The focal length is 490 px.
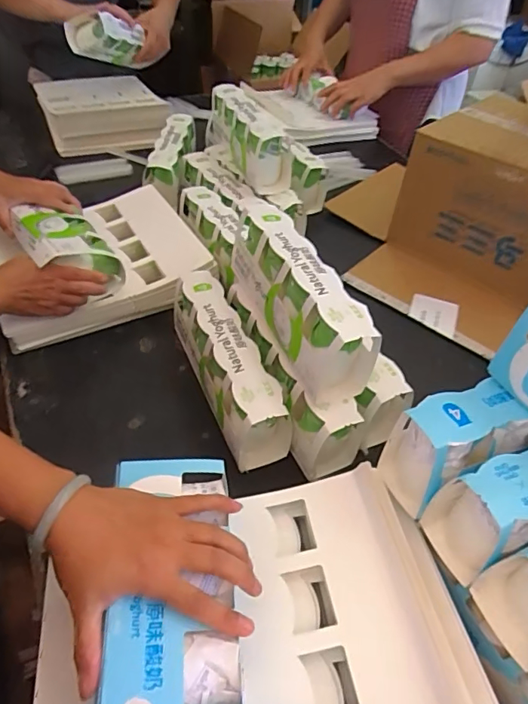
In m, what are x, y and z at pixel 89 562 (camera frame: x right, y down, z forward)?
(-0.127, 0.154, 0.357)

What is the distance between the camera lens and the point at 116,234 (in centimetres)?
83.5

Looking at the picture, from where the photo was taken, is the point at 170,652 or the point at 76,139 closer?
the point at 170,652

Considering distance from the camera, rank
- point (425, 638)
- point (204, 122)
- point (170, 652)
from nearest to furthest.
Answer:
point (170, 652) → point (425, 638) → point (204, 122)

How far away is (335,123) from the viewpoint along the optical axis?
1264 millimetres

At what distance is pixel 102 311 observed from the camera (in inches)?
28.31

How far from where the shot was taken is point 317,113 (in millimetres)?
1280

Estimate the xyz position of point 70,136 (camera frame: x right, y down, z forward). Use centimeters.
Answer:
(-42.7, -47.6, 108.0)

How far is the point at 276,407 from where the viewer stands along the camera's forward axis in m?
0.538

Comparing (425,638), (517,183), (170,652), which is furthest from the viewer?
(517,183)

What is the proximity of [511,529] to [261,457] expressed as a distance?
0.987 ft

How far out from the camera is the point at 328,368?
54.4 centimetres

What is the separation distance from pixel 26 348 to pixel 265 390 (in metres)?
0.360

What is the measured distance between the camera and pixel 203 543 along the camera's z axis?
381mm

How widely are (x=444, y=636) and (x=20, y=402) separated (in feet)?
1.773

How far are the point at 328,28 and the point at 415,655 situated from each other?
171.3 cm

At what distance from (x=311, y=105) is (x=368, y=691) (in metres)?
1.286

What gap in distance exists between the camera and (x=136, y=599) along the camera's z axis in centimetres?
36.0

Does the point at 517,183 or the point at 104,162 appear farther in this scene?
the point at 104,162

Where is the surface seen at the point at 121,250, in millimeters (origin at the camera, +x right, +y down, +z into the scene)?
(-234, -166, 801)

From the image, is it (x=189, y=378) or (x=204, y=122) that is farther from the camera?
(x=204, y=122)

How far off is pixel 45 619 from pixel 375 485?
310 mm

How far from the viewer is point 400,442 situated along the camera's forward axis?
1.521 ft
